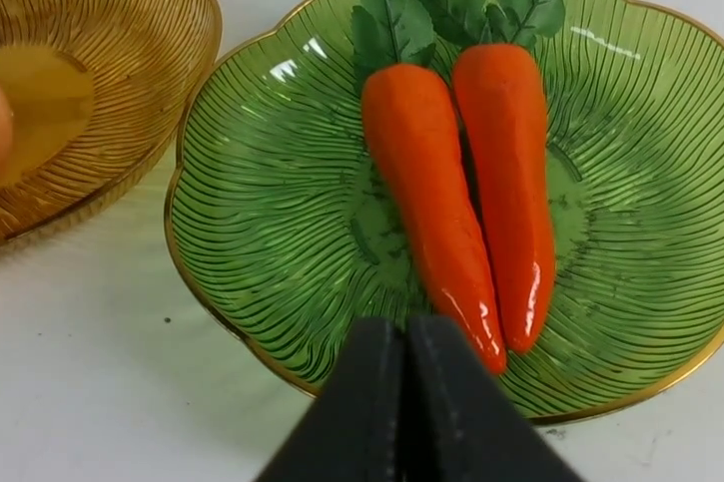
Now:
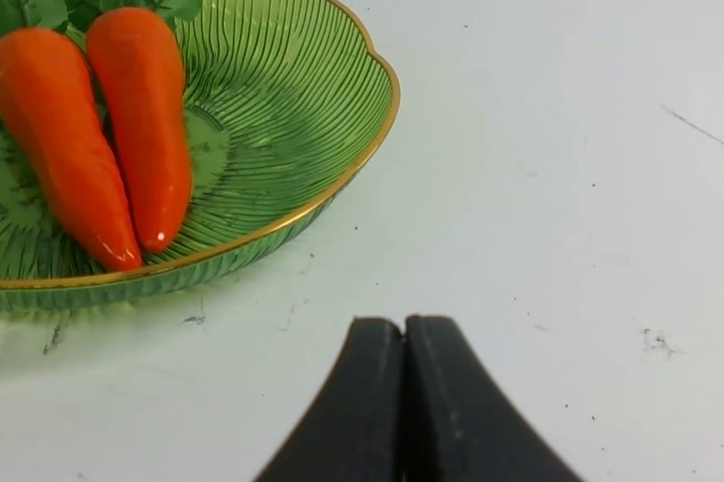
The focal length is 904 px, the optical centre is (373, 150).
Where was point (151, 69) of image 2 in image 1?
[519, 128]
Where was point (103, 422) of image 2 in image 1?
out of view
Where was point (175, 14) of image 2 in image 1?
[537, 32]
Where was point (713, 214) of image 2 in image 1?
out of view
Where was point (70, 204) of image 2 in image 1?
[441, 289]
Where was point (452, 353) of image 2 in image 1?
on the gripper
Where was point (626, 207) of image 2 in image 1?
out of view
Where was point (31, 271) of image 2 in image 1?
hidden
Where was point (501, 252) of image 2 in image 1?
out of view
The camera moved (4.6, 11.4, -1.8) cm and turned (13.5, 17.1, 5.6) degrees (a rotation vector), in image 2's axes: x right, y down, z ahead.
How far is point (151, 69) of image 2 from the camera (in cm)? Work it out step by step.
Match in image 1: (519, 128)
Lens distortion: small
Without the rotation = (519, 128) rotated by (-13.5, -17.1, -5.6) degrees = (254, 344)
Parallax in y = 344 - 69 = 275 px
Pixels from centre = 344 - 150 = 194 px
Depth = (focal length · move down - pixels from centre · move ahead) / parallax = (904 · 11.4 - 194 · (-1.8)) / 275 = (10305.6 - (-349.2)) / 275 = 10654.8 / 275 = 38.7 cm
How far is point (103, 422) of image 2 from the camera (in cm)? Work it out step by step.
Match in image 1: out of view, so can't triangulate
Depth ≈ 28.3 cm
